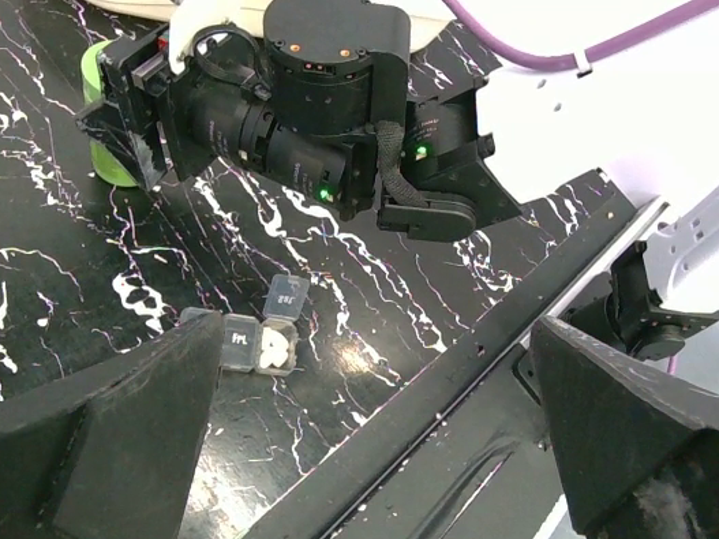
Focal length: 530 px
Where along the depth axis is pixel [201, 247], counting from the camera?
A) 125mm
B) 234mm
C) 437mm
C
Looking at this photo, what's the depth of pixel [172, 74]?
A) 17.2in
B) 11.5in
B
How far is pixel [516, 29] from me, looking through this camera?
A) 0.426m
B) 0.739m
B
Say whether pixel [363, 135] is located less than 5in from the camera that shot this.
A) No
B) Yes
A
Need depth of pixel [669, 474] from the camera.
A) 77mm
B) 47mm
A
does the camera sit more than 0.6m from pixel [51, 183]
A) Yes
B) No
B
